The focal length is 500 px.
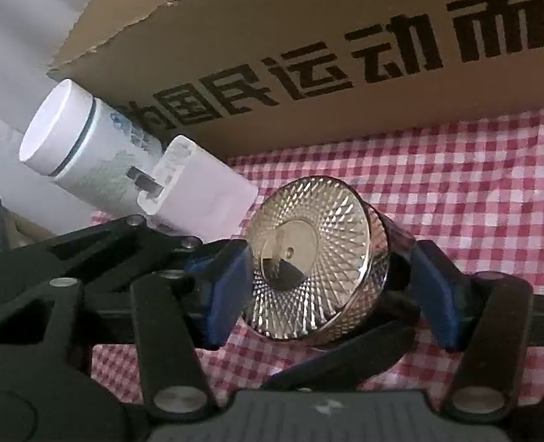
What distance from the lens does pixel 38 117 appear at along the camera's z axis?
27.0 cm

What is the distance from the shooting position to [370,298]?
0.469 feet

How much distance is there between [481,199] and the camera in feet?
0.61

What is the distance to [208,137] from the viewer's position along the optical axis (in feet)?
0.96

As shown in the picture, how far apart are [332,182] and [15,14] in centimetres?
118.0

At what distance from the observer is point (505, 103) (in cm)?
18.3

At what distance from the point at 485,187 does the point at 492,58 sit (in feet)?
0.17

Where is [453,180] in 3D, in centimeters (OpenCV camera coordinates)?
(7.6, -1.6, 20.0)

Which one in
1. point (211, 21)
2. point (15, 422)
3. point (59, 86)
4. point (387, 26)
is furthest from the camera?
point (59, 86)

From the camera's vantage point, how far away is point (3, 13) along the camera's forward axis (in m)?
1.01

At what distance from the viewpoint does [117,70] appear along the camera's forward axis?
24.4 centimetres

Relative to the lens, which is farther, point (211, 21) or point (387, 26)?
point (211, 21)

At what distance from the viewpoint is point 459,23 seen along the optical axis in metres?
0.15

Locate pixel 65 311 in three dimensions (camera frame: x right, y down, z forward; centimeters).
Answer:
(-3.6, 1.7, 8.2)

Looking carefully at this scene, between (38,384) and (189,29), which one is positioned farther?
(189,29)

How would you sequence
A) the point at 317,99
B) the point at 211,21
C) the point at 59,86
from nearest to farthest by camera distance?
the point at 211,21 → the point at 317,99 → the point at 59,86

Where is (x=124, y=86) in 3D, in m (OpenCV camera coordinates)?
(-0.082, -0.071, 0.259)

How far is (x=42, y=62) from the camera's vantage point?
110.0 centimetres

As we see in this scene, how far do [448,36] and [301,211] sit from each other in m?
0.08

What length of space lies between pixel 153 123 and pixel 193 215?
6.9cm

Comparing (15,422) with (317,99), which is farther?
(317,99)

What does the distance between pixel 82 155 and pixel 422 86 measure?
7.03 inches

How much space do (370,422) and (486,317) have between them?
1.35 inches
